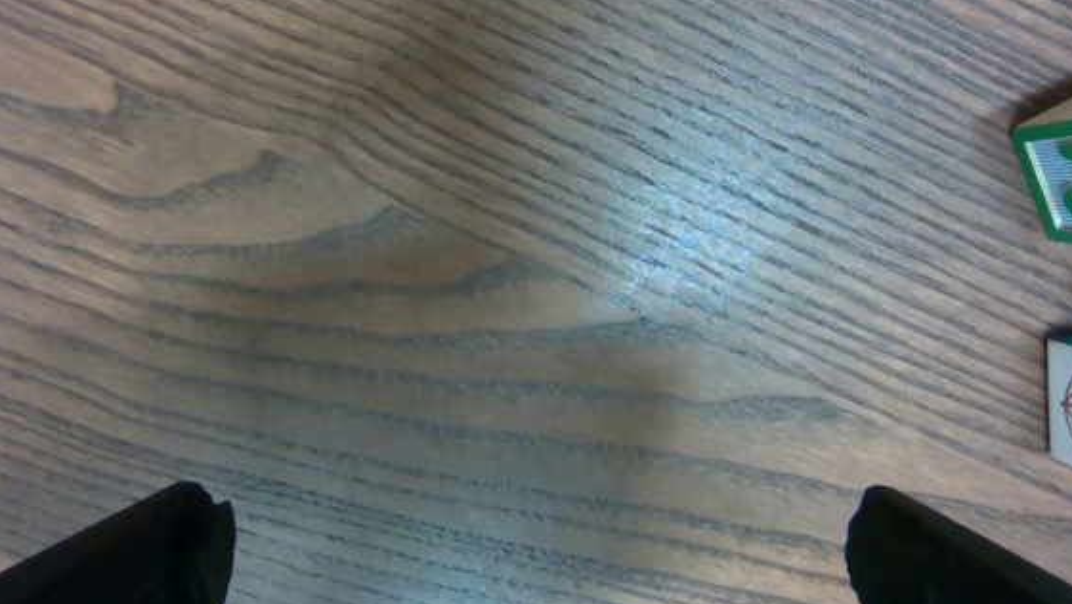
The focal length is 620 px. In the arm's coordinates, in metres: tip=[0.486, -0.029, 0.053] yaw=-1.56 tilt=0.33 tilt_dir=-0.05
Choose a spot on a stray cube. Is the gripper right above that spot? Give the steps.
Stray cube: pixel (1071, 140)
Going straight down, the gripper lands at: (509, 409)
Error right in the picture ~ 0.115 m
Error up in the picture ~ 0.063 m
Picture right, in the arm's axes = (cos(yaw), sin(yaw)) = (cos(-1.56), sin(-1.56)) = (0.011, -1.000)
Picture up, in the arm's axes = (-sin(yaw), cos(yaw)) = (1.000, 0.011)
Move = error right * picture right + error up * picture up = 0.115 * (0.011, -1.000) + 0.063 * (1.000, 0.011) = (0.064, -0.114) m
Target = tip + move = (0.486, -0.029) + (0.064, -0.114) = (0.550, -0.143) m
Length of the move = sqrt(0.064**2 + (-0.114)**2) = 0.131 m
Lined up (within 0.02 m)? 0.131 >= 0.02, so no
